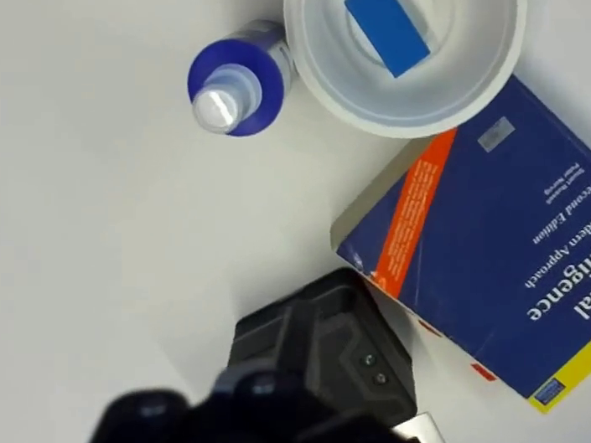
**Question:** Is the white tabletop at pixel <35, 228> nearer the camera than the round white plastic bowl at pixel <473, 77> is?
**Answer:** nope

